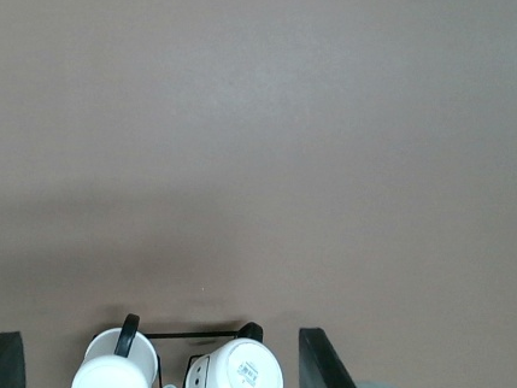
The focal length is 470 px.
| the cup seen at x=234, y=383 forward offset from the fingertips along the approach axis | 33 cm. |
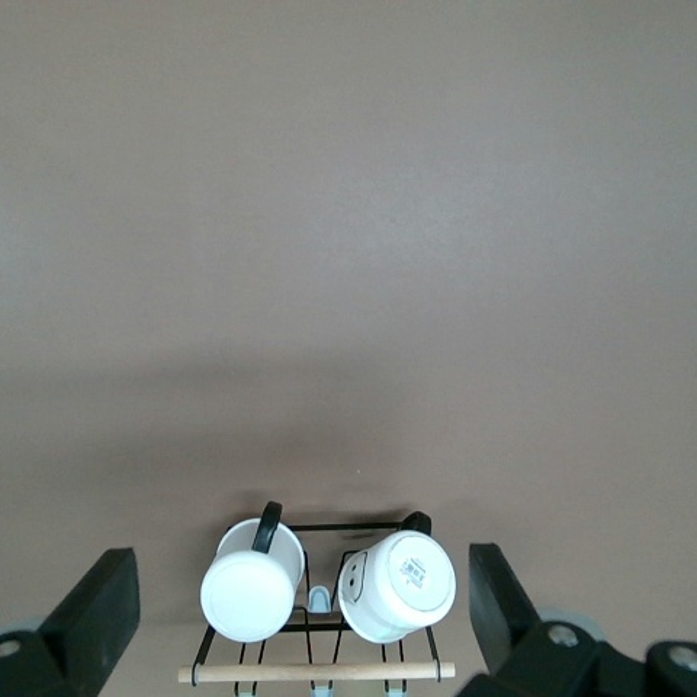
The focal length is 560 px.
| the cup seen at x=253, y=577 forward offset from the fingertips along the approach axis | 33 cm. |
